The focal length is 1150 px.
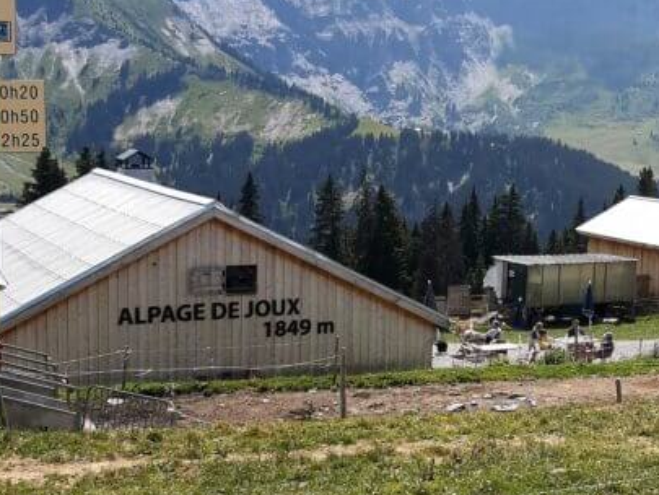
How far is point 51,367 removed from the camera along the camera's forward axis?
34.9 m

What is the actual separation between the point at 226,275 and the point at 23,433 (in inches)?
549

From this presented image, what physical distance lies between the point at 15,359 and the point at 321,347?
916cm

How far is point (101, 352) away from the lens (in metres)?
35.9

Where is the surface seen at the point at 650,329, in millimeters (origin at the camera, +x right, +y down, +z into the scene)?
(14684, 3810, 51540)

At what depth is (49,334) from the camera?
35392 millimetres

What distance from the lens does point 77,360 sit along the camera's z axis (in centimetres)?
3560

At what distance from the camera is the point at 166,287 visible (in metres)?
36.6

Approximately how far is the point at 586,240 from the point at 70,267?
39.3 m

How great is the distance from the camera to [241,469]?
749 inches

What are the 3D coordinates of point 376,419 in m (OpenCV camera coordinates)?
(1.07, 3.80, 25.75)

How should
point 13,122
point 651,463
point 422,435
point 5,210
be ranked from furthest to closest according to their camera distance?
point 5,210 > point 422,435 > point 651,463 > point 13,122

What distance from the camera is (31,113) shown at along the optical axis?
770 cm

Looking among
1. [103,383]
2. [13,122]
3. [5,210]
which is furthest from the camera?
[5,210]

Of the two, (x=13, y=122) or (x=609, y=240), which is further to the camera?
(x=609, y=240)

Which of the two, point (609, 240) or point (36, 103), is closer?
point (36, 103)

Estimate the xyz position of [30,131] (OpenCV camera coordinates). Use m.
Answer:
(-1.85, -0.74, 7.84)

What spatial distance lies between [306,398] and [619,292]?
30.7 m

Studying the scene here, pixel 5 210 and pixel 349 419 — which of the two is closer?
pixel 349 419

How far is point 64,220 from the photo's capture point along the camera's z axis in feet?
154

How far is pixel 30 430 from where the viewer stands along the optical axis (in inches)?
1031

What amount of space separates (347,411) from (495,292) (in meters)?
34.0

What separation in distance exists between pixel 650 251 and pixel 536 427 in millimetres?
40105
